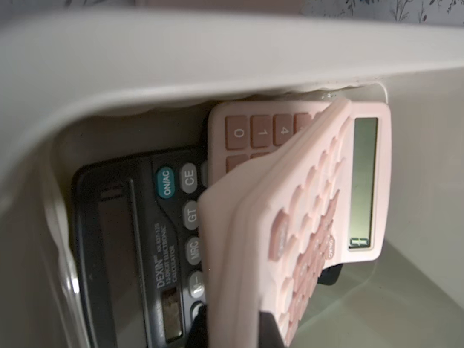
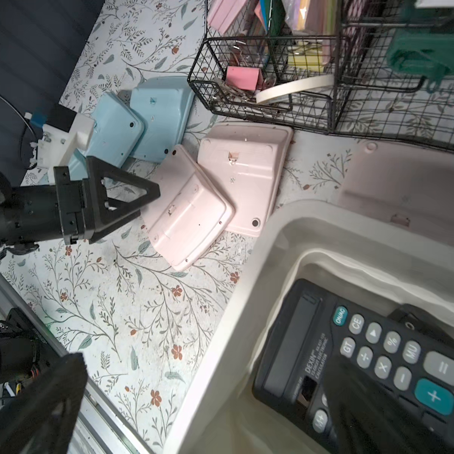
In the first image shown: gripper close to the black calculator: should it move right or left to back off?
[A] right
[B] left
A
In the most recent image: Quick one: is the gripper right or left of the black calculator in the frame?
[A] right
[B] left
B
